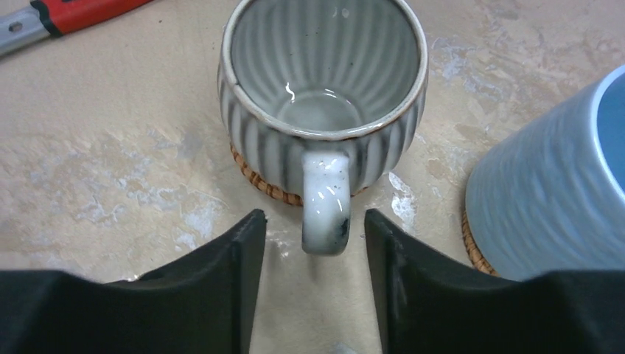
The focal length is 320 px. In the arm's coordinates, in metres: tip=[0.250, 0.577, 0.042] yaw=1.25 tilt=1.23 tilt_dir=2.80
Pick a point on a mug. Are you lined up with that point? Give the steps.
Mug: pixel (322, 74)
Where the gripper would land if it went straight down: (315, 215)
Offset right in the picture ≈ 0.004 m
Offset up in the picture ≈ 0.089 m
Picture right, in the arm's axes = (cos(yaw), sin(yaw)) = (cos(1.25), sin(1.25)) = (0.315, 0.949)
Picture up, in the arm's axes = (-sin(yaw), cos(yaw)) = (-0.949, 0.315)
Move = offset right × picture right + offset up × picture up = 0.004 × (0.315, 0.949) + 0.089 × (-0.949, 0.315) = (-0.083, 0.032) m
Target = tip + move = (0.250, 0.577) + (-0.083, 0.032) = (0.167, 0.609) m
Length of the move = √((-0.083)² + 0.032²) = 0.089 m
Lined up (within 0.02 m)? 0.089 ≥ 0.02, so no
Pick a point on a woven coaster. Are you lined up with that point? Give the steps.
Woven coaster: pixel (480, 261)
Where the gripper would land if it went straight down: (315, 215)
Offset right in the picture ≈ 0.095 m
Offset up in the picture ≈ -0.018 m
Picture right, in the arm's axes = (cos(yaw), sin(yaw)) = (cos(1.25), sin(1.25)) = (0.315, 0.949)
Picture up, in the arm's axes = (-sin(yaw), cos(yaw)) = (-0.949, 0.315)
Move = offset right × picture right + offset up × picture up = 0.095 × (0.315, 0.949) + (-0.018) × (-0.949, 0.315) = (0.047, 0.084) m
Target = tip + move = (0.250, 0.577) + (0.047, 0.084) = (0.297, 0.661) m
Length of the move = √(0.047² + 0.084²) = 0.096 m
Lined up (within 0.02 m)? 0.096 ≥ 0.02, so no
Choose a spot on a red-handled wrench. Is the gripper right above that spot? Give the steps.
Red-handled wrench: pixel (53, 18)
Where the gripper would land if it went straight down: (315, 215)
Offset right in the picture ≈ -0.176 m
Offset up in the picture ≈ 0.141 m
Picture right, in the arm's axes = (cos(yaw), sin(yaw)) = (cos(1.25), sin(1.25)) = (0.315, 0.949)
Picture up, in the arm's axes = (-sin(yaw), cos(yaw)) = (-0.949, 0.315)
Move = offset right × picture right + offset up × picture up = -0.176 × (0.315, 0.949) + 0.141 × (-0.949, 0.315) = (-0.189, -0.123) m
Target = tip + move = (0.250, 0.577) + (-0.189, -0.123) = (0.061, 0.454) m
Length of the move = √((-0.189)² + (-0.123)²) = 0.225 m
Lined up (within 0.02 m)? 0.225 ≥ 0.02, so no
